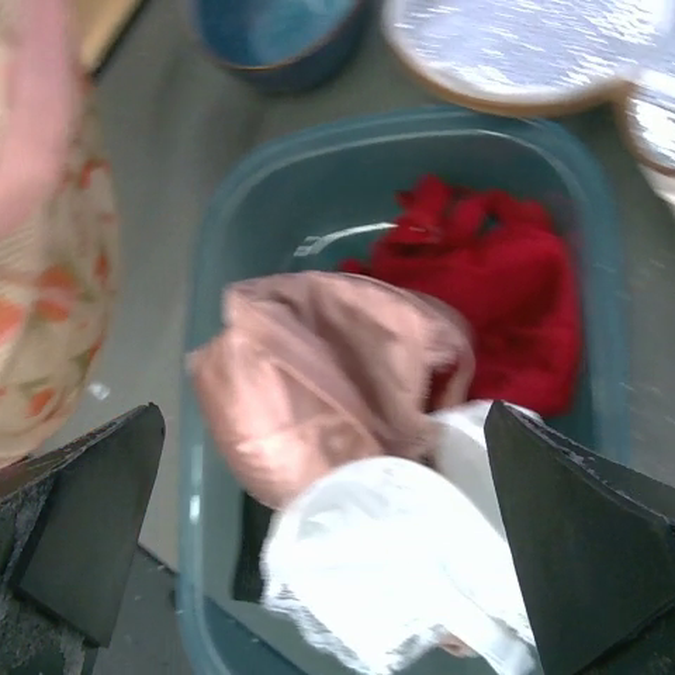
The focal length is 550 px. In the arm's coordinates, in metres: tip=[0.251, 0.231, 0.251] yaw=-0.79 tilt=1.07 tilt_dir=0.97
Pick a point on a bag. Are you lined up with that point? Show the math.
Bag: at (4, 231)
Going straight down, the gripper lands at: (418, 426)
Gap right in the picture ~ -0.149 m
Gap up in the picture ~ 0.079 m
Picture right, in the arm's axes = (cos(yaw), sin(yaw)) = (cos(-0.79), sin(-0.79)) = (0.704, -0.710)
Picture up, in the arm's axes = (-sin(yaw), cos(yaw)) = (0.710, 0.704)
Move = gap right * picture right + gap up * picture up = -0.149 * (0.704, -0.710) + 0.079 * (0.710, 0.704) = (-0.049, 0.161) m
New position = tip + move = (0.251, 0.231) + (-0.049, 0.161) = (0.202, 0.392) m
Length of the move = sqrt((-0.049)**2 + 0.161**2) = 0.168 m
Lined up (within 0.02 m)? 0.168 >= 0.02, so no
